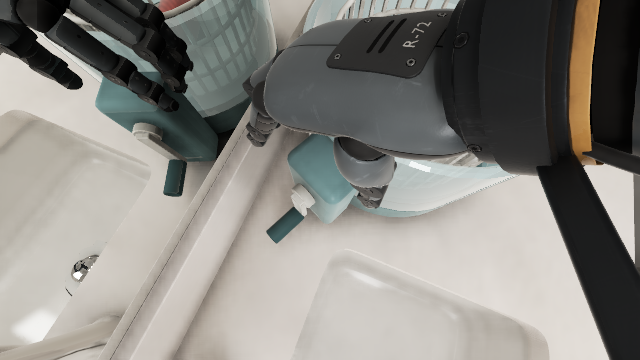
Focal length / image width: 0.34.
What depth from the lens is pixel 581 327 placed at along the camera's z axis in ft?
1.01

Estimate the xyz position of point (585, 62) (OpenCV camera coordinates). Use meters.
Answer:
(0.050, -0.022, 0.044)

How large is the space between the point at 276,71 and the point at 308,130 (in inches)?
1.31

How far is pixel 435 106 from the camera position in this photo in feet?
0.24

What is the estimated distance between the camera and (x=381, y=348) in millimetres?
431

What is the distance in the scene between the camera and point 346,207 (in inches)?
13.27

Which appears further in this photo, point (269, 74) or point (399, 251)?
point (399, 251)

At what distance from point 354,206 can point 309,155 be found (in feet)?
0.54

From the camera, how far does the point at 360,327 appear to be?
44.1cm

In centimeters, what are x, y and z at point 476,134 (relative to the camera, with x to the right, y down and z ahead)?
(4.4, -1.3, 6.6)

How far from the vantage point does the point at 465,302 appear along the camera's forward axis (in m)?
0.40

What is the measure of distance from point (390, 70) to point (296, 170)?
0.500ft

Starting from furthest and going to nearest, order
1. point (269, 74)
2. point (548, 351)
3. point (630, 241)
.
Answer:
1. point (630, 241)
2. point (548, 351)
3. point (269, 74)

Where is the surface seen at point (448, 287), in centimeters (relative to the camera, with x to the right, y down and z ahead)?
(17.8, 14.9, 32.2)

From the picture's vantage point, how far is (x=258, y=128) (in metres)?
0.15

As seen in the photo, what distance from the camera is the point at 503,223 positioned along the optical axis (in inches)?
13.82

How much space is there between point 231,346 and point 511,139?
0.37 meters

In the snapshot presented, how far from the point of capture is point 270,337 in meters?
0.30

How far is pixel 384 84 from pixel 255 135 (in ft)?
0.38

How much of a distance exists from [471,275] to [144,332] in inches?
15.47

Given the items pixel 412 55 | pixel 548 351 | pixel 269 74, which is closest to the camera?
pixel 412 55

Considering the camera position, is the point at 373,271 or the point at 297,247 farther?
the point at 373,271
